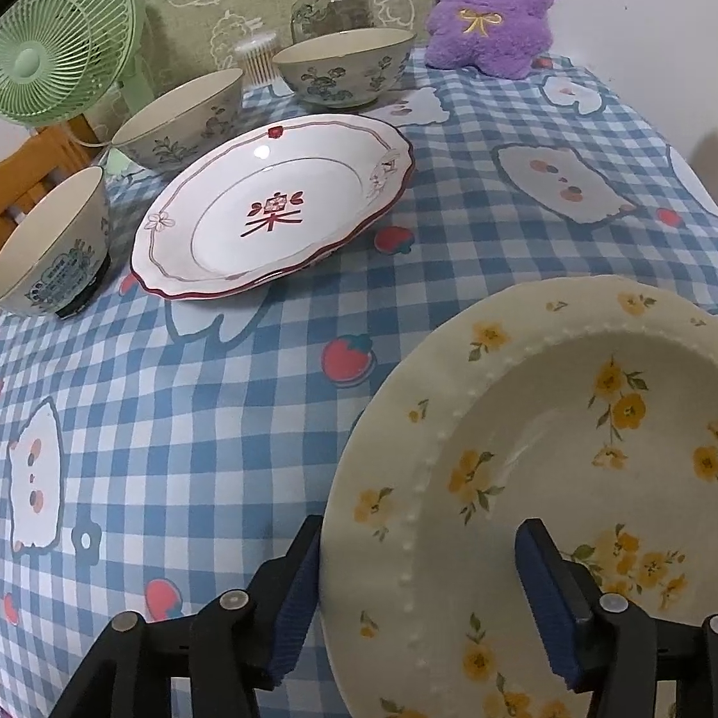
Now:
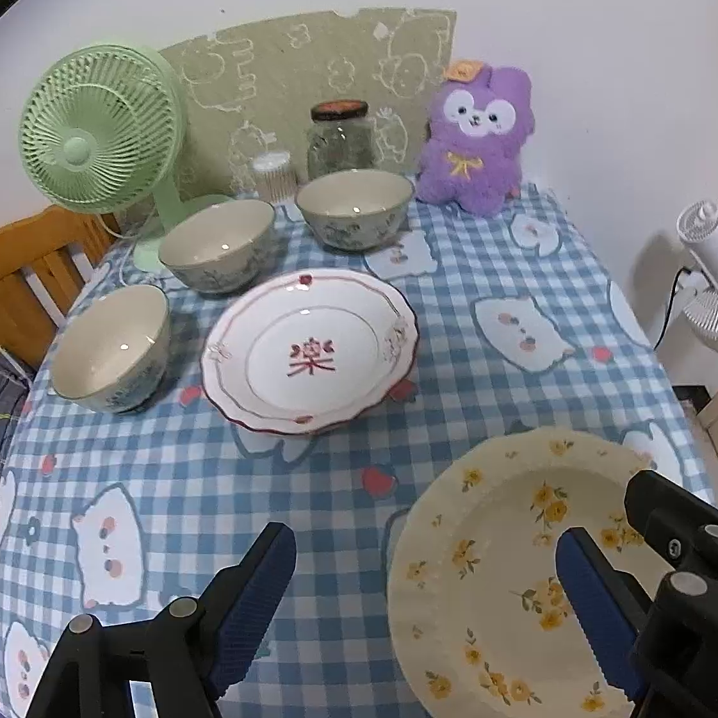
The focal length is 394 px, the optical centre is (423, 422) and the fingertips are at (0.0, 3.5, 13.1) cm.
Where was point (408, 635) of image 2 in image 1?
[351, 628]
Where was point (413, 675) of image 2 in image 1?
[358, 703]
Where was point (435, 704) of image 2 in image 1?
out of view
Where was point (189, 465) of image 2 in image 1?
[115, 363]
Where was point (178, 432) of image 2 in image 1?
[110, 324]
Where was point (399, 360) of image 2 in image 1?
[384, 190]
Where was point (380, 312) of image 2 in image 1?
[365, 150]
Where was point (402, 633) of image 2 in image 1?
[341, 624]
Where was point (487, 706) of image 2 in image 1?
out of view
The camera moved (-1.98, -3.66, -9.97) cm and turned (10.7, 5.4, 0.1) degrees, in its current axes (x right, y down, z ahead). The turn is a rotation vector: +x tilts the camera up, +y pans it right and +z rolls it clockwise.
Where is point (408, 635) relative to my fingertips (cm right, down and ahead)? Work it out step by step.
Same point in image 1: (351, 628)
Lens distortion: significant, but it mostly cancels in the depth
Without the rotation = (351, 628) rotated by (-10.7, -5.4, -0.1) degrees = (300, 740)
Shift in x = 300 − 408 = -108 px
Pixels from centre = 300 − 423 = -123 px
Depth = (focal length × move right − pixels from centre × move ahead) ÷ shift = (394 × (-1.98) − (-123) × (-9.97)) ÷ (-108) = (-780.12 − 1226.31) ÷ (-108) = -2006.43 ÷ (-108) = 18.6 cm
Right of the camera ≈ -0.8 cm
Down from the camera ≈ 11.2 cm
From the fingertips = (right, down, depth) − fingertips = (-0.8, 11.2, 18.6) − (0.0, 3.5, 13.1) = (-0.8, 7.7, 5.5) cm
Between the fingers? no
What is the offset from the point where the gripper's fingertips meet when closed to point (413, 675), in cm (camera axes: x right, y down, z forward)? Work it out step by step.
Same point in image 1: (358, 703)
Lens distortion: significant, but it mostly cancels in the depth
Without the rotation = (358, 703) rotated by (-10.7, -5.4, -0.1) degrees = (304, 842)
Shift in y = 842 − 675 = 167 px
Pixels from centre = 842 − 422 = 420 px
Depth = (focal length × move down − pixels from centre × move ahead) ÷ shift = (394 × (-3.66) − 420 × (-9.97)) ÷ 167 = (-1442.04 − (-4187.4)) ÷ 167 = 2745.36 ÷ 167 = 16.4 cm
Right of the camera ≈ -0.5 cm
Down from the camera ≈ 12.3 cm
From the fingertips = (right, down, depth) − fingertips = (-0.5, 12.3, 16.4) − (0.0, 3.5, 13.1) = (-0.5, 8.8, 3.3) cm
Between the fingers? no
